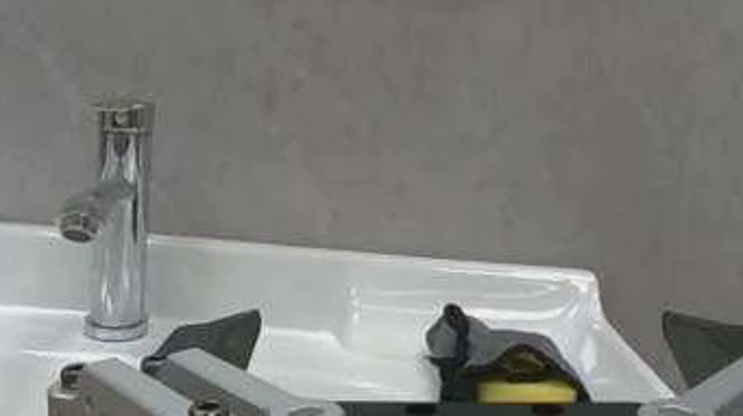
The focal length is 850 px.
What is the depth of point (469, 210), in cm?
77.2
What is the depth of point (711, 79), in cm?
77.0
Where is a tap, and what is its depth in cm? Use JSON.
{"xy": [110, 214], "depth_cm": 61.2}
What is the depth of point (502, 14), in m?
0.754
